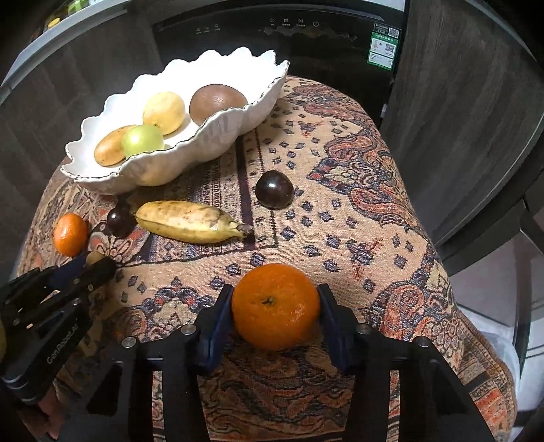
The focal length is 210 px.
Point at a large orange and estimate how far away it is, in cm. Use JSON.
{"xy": [276, 306], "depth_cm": 9.0}
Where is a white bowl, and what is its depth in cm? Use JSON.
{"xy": [257, 77], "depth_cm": 20.8}
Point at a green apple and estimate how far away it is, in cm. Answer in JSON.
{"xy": [146, 137], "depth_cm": 15.7}
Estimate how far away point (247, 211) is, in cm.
16.1
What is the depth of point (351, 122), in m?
0.21
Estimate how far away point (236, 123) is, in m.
0.14
